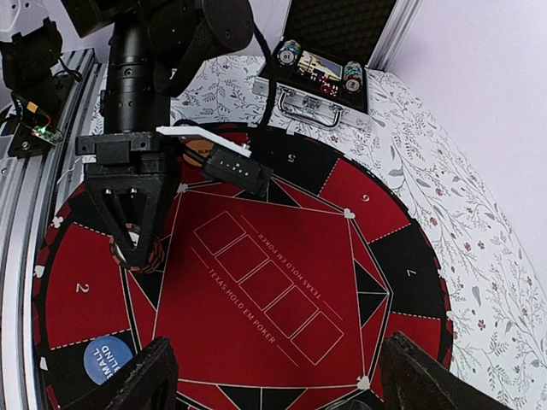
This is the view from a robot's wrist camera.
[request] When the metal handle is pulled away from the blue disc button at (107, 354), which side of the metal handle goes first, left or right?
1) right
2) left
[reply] 1
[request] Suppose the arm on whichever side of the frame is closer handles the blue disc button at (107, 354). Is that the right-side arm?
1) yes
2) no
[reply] 2
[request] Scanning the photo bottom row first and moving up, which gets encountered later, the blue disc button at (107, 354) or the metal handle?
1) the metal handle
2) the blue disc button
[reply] 1
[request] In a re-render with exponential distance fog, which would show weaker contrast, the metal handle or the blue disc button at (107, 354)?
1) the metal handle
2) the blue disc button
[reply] 1
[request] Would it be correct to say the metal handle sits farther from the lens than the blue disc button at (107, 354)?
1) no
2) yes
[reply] 2
